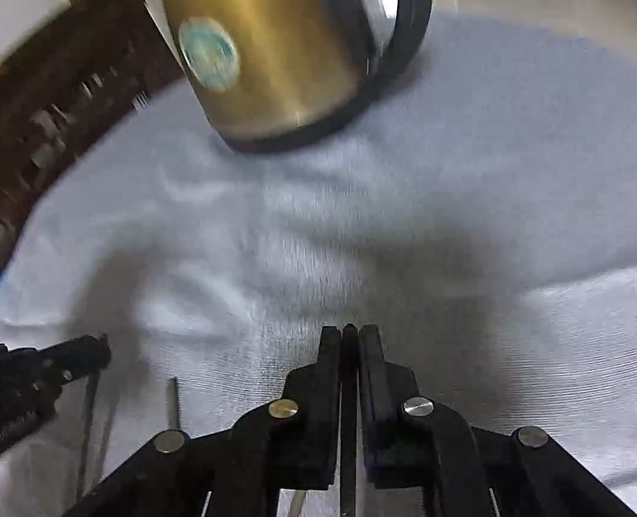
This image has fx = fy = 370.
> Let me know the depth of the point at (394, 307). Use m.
0.186
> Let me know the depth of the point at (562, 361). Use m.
0.142
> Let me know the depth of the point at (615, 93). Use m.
0.209
